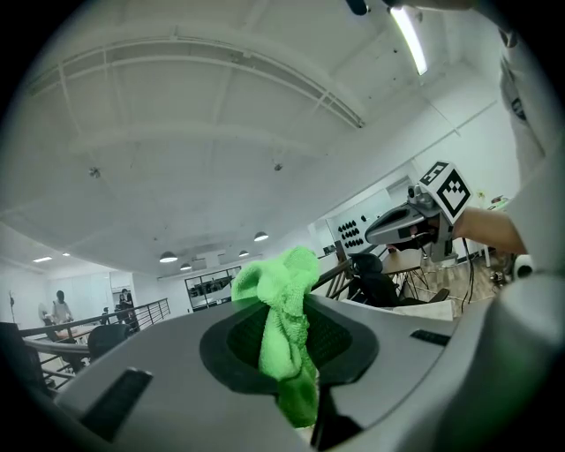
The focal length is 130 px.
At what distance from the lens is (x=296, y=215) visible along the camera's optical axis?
4.435 metres

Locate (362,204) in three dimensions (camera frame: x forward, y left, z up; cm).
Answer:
(458.7, -294.4, 85.5)

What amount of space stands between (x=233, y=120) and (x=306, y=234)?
4.208m

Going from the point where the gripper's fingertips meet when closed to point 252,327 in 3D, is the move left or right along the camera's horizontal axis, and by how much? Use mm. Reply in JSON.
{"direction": "left", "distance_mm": 30}

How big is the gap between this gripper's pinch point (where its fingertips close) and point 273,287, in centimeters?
2.2

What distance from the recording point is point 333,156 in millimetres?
3160

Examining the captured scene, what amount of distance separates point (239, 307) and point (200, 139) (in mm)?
2873

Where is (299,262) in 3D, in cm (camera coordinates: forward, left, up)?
(11.4, -1.3, -3.1)

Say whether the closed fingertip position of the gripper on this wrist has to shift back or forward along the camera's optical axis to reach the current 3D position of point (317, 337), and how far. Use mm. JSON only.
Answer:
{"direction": "back", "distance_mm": 31}

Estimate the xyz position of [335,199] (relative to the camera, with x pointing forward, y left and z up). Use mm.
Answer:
(3327, -1324, 708)

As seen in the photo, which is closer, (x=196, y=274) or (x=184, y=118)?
(x=184, y=118)

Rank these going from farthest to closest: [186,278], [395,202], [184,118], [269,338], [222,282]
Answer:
[222,282], [186,278], [395,202], [184,118], [269,338]

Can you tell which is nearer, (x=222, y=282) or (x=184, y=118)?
(x=184, y=118)

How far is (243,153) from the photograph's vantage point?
257.8 cm

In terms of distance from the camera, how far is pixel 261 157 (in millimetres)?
2867

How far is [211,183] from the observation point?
2959 mm

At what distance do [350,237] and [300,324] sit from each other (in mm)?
5596

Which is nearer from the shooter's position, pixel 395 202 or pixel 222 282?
pixel 395 202

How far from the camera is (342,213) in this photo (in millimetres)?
5151

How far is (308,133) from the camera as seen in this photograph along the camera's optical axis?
2.626 metres

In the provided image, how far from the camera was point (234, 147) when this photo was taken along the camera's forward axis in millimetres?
2381

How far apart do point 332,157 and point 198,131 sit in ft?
10.163

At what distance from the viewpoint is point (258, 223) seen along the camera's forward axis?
5412 mm

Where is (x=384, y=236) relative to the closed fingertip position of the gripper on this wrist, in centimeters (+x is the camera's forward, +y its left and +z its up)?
(8.8, -16.4, 3.8)

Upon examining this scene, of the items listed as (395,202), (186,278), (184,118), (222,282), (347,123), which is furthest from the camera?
(222,282)

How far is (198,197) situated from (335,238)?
5.196 metres

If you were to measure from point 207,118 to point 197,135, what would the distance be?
0.359 meters
